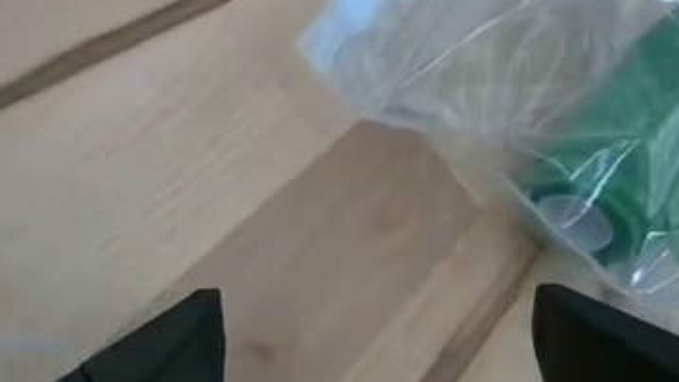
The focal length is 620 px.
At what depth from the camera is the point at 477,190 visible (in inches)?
6.44

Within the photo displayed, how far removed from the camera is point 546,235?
172 mm

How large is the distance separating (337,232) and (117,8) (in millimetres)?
64

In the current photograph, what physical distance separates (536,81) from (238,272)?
0.110 meters

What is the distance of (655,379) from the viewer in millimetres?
76

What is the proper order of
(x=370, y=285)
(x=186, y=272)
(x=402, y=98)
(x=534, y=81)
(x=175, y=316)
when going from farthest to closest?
1. (x=534, y=81)
2. (x=402, y=98)
3. (x=370, y=285)
4. (x=186, y=272)
5. (x=175, y=316)

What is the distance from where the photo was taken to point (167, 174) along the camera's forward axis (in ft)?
0.391

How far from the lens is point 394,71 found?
16.2 centimetres

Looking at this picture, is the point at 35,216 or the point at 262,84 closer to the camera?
the point at 35,216

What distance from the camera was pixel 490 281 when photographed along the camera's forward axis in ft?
0.519

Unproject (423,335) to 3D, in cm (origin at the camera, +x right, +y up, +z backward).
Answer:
(1.9, -3.3, -14.3)

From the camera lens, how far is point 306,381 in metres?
0.125

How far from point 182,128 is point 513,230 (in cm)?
9.2

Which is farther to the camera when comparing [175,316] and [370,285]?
[370,285]

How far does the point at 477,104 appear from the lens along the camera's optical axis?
0.173m

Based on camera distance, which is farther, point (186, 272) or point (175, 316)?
point (186, 272)

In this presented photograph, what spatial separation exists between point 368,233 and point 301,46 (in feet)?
0.148

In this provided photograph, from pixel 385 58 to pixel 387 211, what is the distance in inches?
1.65

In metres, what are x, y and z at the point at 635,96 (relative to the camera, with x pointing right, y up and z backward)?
(0.082, 0.026, -0.175)

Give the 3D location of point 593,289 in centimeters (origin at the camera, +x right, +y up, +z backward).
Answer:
(7.2, -2.8, -17.8)

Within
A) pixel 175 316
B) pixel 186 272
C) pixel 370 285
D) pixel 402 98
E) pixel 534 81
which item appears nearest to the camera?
pixel 175 316

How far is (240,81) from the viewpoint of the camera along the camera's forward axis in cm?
13.2

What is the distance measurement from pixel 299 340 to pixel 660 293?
4.12 inches
